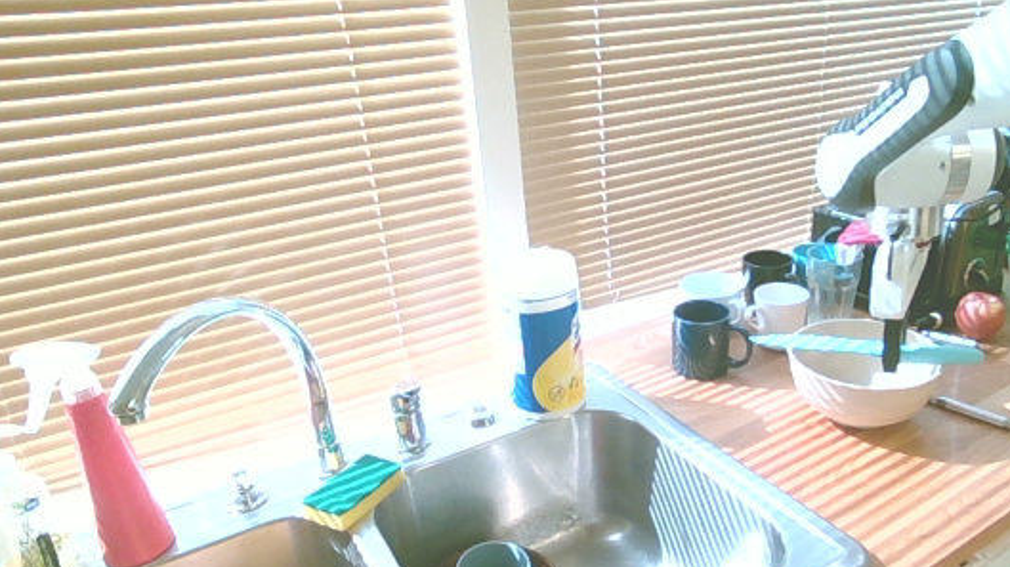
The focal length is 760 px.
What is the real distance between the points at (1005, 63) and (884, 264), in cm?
29.9
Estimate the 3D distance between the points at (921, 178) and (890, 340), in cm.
25.3
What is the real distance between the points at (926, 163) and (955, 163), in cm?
2.8
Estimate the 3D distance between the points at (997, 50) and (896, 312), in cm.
34.0
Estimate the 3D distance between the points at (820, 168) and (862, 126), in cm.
8.0
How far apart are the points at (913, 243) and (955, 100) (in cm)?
30.4
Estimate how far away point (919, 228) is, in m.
0.854
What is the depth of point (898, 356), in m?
0.932
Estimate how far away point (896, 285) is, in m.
0.828
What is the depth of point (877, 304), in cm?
84.3
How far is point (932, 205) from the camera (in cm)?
77.3
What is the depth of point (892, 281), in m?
0.829
